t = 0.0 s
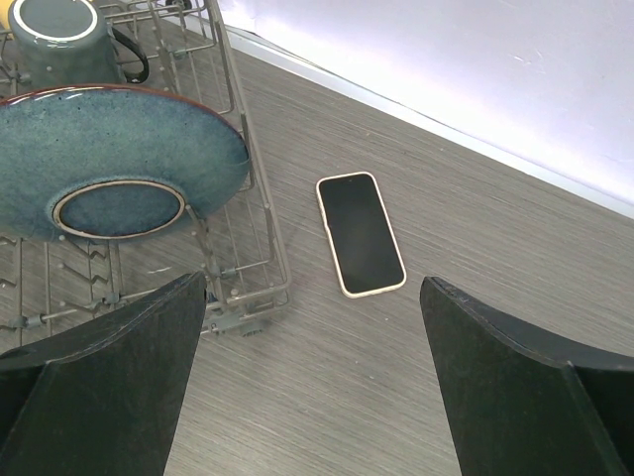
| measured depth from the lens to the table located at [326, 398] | 39.0 cm |
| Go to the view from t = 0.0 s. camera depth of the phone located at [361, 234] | 45.6 cm |
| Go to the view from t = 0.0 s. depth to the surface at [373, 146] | 51.3 cm |
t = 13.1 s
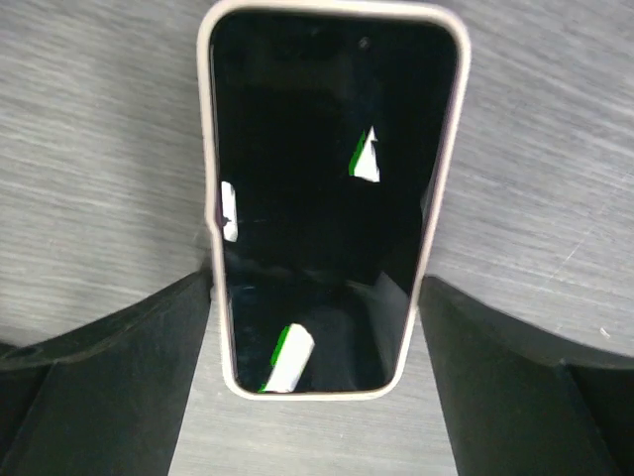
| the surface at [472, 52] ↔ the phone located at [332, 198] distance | 6.2 cm |
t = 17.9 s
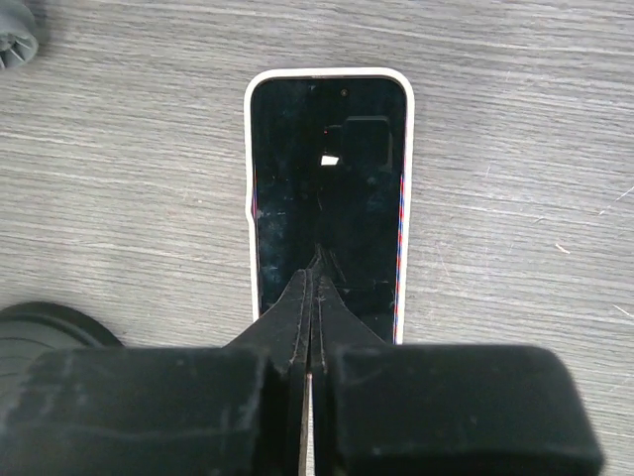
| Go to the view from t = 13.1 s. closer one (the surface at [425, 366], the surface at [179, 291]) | the surface at [179, 291] |
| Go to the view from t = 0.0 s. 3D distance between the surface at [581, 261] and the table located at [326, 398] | 35.5 cm |
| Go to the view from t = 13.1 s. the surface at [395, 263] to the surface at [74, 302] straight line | 12.6 cm |
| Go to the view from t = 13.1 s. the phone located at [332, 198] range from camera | 12.9 cm |
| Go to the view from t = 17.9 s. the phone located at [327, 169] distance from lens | 18.0 cm |
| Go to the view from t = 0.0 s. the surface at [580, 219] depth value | 49.9 cm |
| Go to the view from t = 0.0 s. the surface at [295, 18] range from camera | 53.8 cm |
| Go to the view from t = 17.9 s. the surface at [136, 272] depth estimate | 20.9 cm |
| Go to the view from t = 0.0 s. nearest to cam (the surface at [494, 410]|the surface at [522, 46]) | the surface at [494, 410] |
